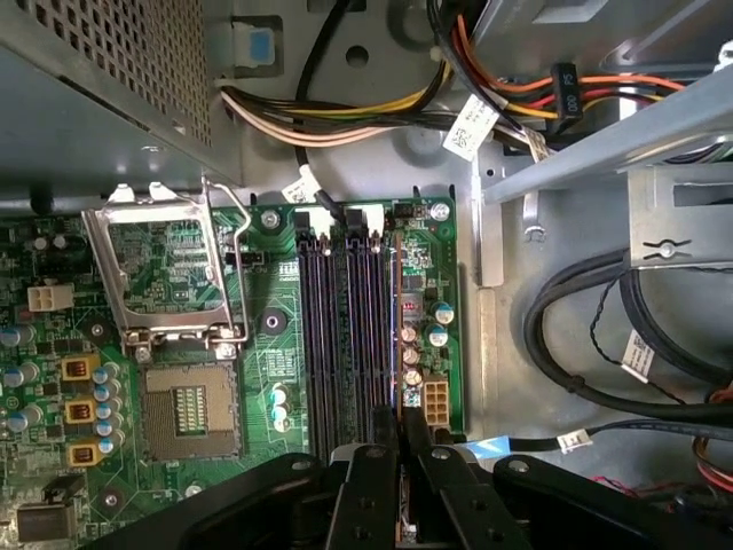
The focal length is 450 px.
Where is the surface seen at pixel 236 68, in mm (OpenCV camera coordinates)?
(-57, -92, 195)

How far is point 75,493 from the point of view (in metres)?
0.194

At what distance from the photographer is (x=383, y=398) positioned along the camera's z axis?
0.617 feet

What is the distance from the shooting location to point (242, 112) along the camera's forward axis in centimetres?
17.6

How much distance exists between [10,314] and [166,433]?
0.271 ft

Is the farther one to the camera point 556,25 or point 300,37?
point 300,37

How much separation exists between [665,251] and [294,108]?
148mm

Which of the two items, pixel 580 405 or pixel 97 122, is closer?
pixel 97 122

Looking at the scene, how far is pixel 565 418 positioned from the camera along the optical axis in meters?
0.212

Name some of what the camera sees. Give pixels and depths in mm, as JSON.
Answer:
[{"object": "open processor socket", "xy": [173, 269], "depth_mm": 191}, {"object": "metal drive bracket", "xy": [641, 127], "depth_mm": 87}, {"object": "ram", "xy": [397, 332], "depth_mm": 185}]

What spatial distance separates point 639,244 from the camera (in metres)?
0.153

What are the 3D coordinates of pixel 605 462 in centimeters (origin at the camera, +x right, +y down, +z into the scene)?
(11.4, 8.7, 21.5)

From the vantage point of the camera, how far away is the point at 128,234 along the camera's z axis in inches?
7.39

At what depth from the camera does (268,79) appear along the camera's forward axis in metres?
0.196

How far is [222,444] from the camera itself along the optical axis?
0.194 meters

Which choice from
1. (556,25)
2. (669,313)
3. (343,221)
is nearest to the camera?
(556,25)

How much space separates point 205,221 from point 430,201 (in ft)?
0.299

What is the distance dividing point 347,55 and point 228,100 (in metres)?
0.059
